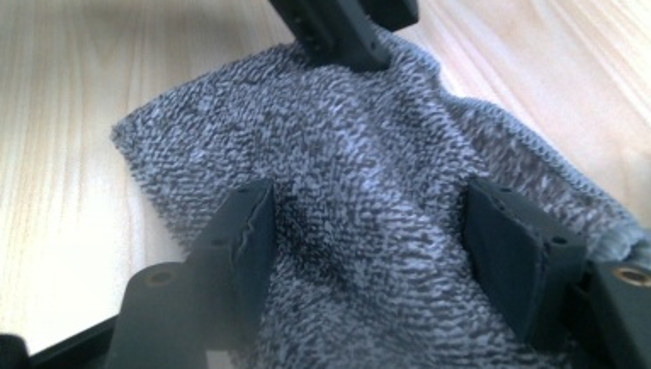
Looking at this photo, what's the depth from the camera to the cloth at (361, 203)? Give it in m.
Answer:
Looks like 0.082 metres.
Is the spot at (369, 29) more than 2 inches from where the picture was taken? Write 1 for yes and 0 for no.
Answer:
1
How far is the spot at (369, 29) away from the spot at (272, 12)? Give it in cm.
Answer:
About 8.2 centimetres apart.
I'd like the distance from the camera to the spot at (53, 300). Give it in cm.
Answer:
About 11.9 centimetres from the camera.
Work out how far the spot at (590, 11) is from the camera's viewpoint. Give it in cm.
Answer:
15.5 centimetres.
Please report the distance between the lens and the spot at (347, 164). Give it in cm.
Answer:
The camera is 8.7 centimetres from the spot at (347, 164).
